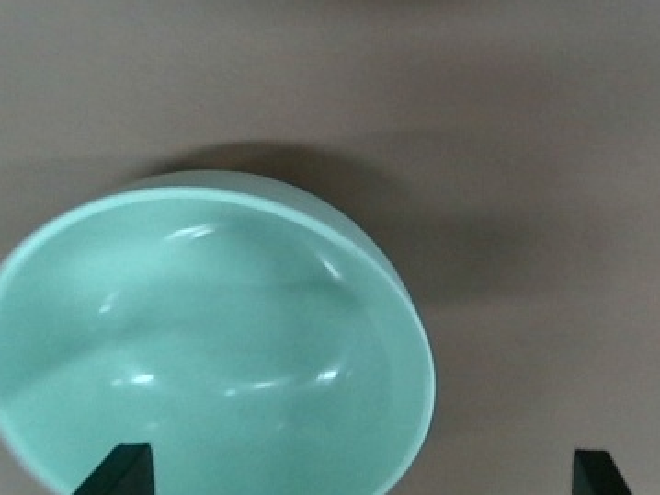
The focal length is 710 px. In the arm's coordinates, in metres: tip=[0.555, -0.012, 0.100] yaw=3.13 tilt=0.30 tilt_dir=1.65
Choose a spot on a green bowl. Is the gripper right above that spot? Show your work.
Green bowl: pixel (210, 317)
Going straight down, the gripper lands at: (374, 281)
Offset right in the image ≈ -0.060 m
Offset up in the image ≈ -0.019 m
Image right, in the arm's axes = (cos(yaw), sin(yaw)) = (cos(3.13), sin(3.13)) = (-1.000, 0.012)
Image up, in the arm's axes = (-sin(yaw), cos(yaw)) = (-0.012, -1.000)
Move = offset right × image right + offset up × image up = -0.060 × (-1.000, 0.012) + (-0.019) × (-0.012, -1.000) = (0.060, 0.018) m
New position = tip + move = (0.555, -0.012) + (0.060, 0.018) = (0.615, 0.006) m
Length of the move = √(0.060² + 0.018²) = 0.063 m
Lined up (within 0.02 m)? 0.063 ≥ 0.02, so no
